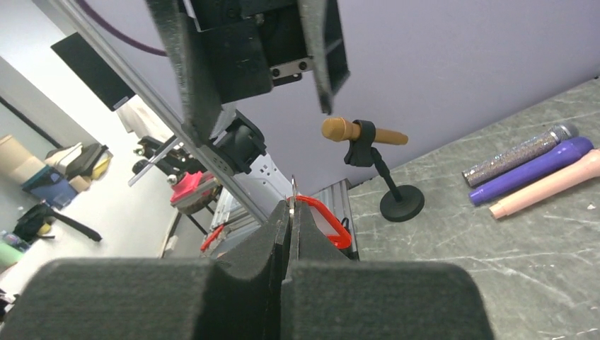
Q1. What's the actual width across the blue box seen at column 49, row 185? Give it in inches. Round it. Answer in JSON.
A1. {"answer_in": 12}

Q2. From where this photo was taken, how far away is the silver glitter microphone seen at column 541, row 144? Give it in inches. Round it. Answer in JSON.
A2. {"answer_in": 25}

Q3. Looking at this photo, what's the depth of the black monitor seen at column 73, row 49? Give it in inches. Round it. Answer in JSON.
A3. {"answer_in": 31}

